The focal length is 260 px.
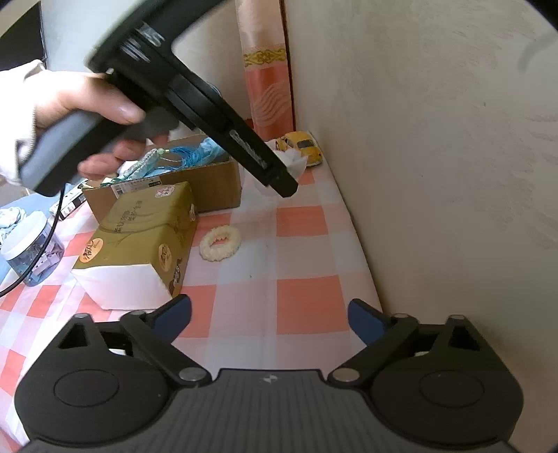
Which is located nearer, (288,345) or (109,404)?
(109,404)

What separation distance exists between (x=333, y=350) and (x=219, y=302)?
104 millimetres

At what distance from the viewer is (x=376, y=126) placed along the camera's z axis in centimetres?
18.9

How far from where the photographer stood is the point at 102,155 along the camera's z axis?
137 millimetres

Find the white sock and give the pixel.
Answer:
(295,160)

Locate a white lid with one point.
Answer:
[23,233]

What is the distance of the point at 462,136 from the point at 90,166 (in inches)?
8.26

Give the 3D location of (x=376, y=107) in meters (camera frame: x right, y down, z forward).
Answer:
(0.085, -0.106, 0.179)

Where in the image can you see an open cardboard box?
(216, 181)

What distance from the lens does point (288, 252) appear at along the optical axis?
255mm

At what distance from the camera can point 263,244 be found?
266 mm

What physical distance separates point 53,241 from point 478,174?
0.460 m

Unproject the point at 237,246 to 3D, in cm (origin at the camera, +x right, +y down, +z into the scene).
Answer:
(-3.4, 0.8, 26.3)

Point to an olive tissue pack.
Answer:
[140, 237]

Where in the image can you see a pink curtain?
[269, 87]

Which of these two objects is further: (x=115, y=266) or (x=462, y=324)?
(x=115, y=266)

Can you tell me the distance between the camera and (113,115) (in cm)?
11.5

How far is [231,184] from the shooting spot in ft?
0.990

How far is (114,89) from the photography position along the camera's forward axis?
11.0 centimetres

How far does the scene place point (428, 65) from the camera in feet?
0.311

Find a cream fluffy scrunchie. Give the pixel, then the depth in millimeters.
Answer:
(220, 244), 268 millimeters

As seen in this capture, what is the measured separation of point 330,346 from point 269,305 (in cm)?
6.2
